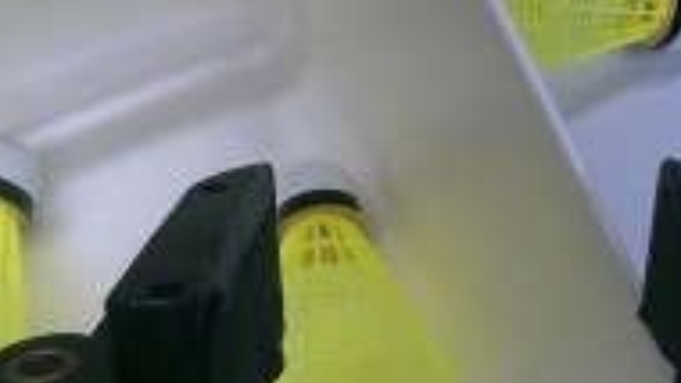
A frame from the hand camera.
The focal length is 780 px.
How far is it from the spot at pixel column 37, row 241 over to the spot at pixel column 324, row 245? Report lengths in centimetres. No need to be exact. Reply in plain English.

Just about 10 centimetres.

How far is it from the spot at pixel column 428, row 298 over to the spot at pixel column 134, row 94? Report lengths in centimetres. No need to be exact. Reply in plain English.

Just about 12 centimetres.

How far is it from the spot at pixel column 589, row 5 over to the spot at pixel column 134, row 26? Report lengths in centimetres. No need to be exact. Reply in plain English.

Just about 15 centimetres.

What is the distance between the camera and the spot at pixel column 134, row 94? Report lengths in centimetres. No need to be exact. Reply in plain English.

Looks like 27 centimetres.

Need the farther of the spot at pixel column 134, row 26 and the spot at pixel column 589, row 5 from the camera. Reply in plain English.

It's the spot at pixel column 134, row 26.

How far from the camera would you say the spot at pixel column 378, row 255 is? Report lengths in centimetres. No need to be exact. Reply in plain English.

The camera is 24 centimetres from the spot at pixel column 378, row 255.

